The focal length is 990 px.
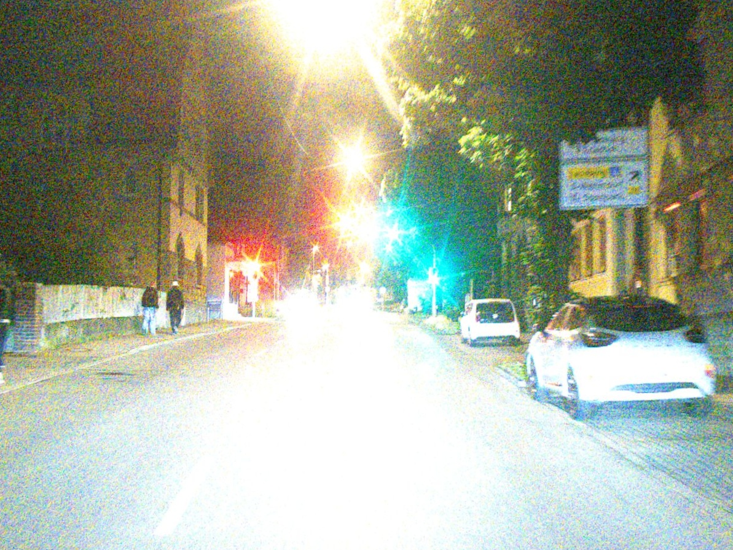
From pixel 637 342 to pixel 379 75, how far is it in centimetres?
798

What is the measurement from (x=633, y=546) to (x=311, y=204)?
202ft

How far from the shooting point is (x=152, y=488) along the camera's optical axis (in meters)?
7.96

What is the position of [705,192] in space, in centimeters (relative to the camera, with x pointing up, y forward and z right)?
(158, 1999, 680)

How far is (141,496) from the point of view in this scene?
24.9ft

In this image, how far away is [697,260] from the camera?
817 inches

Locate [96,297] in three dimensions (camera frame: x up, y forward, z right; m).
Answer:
(-0.63, 29.47, -8.06)

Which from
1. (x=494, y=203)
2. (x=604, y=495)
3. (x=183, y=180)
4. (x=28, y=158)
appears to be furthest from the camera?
(x=494, y=203)

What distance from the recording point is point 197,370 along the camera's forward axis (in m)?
20.5

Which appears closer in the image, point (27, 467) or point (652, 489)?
point (652, 489)

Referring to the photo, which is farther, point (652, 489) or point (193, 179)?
point (193, 179)

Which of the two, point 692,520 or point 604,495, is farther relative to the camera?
point 604,495

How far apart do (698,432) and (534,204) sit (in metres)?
8.79

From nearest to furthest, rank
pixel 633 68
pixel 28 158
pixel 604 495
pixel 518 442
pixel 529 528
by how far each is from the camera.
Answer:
1. pixel 529 528
2. pixel 604 495
3. pixel 518 442
4. pixel 633 68
5. pixel 28 158

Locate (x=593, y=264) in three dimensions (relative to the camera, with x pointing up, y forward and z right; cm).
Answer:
(29, 2980, 679)

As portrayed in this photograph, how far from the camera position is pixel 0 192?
41079mm

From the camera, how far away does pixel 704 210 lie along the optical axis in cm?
2044

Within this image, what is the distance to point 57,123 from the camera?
41432 mm

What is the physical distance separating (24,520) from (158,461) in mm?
2486

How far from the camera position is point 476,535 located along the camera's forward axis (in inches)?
256

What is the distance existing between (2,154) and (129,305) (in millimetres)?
11956

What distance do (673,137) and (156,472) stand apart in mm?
16555

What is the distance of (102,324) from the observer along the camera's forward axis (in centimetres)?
2983
